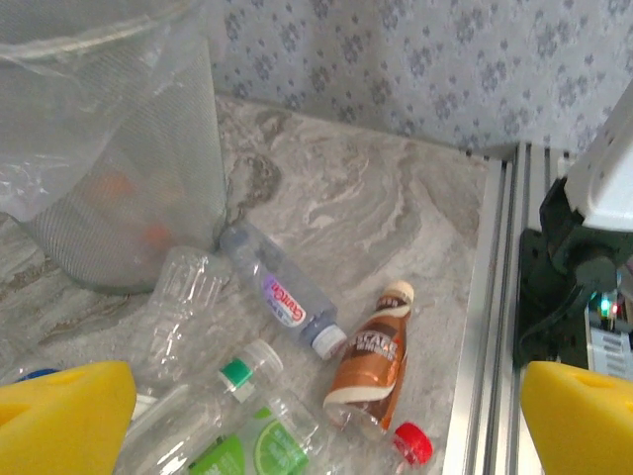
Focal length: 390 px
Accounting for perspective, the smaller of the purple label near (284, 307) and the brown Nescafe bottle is the purple label.
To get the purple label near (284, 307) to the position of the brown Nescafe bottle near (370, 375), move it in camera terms 0.077 m to the right, 0.048 m down and 0.055 m back.
